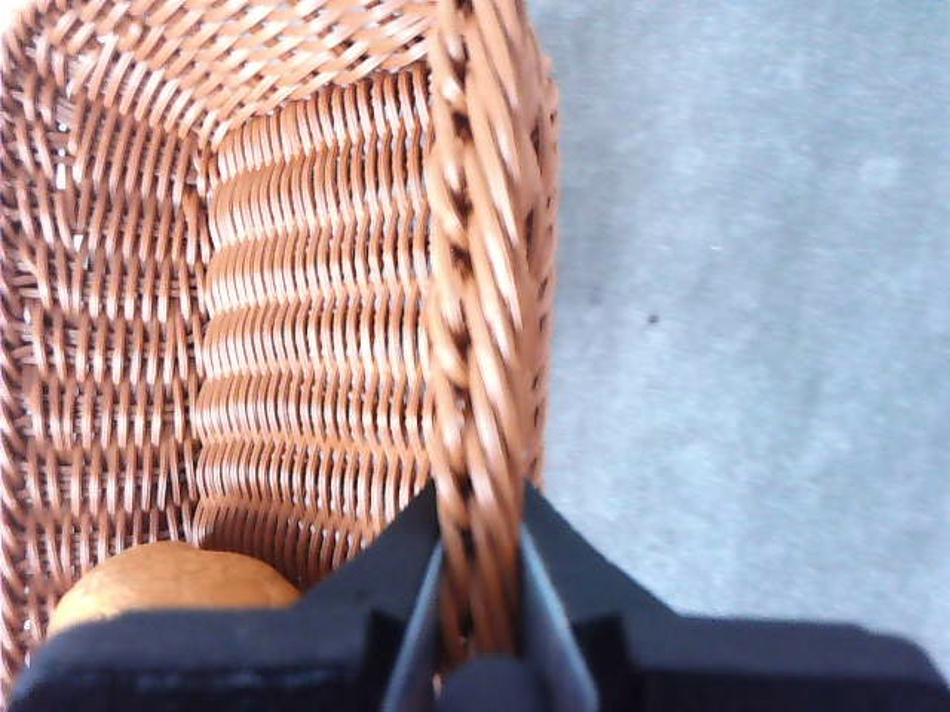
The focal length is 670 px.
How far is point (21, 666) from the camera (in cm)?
19.7
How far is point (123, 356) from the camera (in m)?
0.222
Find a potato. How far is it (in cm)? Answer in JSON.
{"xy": [171, 583], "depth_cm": 16.9}
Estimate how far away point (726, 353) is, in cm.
23.0
